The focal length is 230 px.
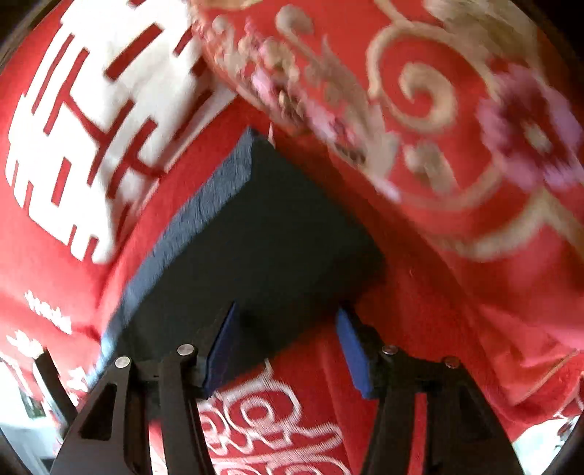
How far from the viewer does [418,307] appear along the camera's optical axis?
0.116 meters

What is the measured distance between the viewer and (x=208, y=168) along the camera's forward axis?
21.9 cm

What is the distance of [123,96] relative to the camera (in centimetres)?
15.3

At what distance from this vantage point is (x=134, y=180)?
0.743 ft

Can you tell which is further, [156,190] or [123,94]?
[156,190]

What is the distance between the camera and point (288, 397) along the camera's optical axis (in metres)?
0.132

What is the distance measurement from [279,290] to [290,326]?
2.3 cm

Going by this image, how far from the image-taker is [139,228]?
0.889 ft

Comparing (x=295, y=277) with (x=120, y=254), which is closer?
(x=295, y=277)

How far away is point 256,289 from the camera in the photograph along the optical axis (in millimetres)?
139

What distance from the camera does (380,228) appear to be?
0.442ft

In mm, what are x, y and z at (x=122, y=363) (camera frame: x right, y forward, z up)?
(-63, 61, -44)

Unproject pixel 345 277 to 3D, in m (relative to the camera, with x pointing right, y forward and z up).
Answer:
(0.032, 0.122, -0.016)

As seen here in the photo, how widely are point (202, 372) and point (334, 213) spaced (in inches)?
4.15

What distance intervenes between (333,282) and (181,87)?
0.817 feet

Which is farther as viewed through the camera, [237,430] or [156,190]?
[156,190]

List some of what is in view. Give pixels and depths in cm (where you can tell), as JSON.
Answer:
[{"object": "patterned band", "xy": [204, 204]}, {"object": "pants", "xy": [262, 227], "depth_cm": 14.5}]

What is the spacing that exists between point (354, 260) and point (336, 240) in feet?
0.049
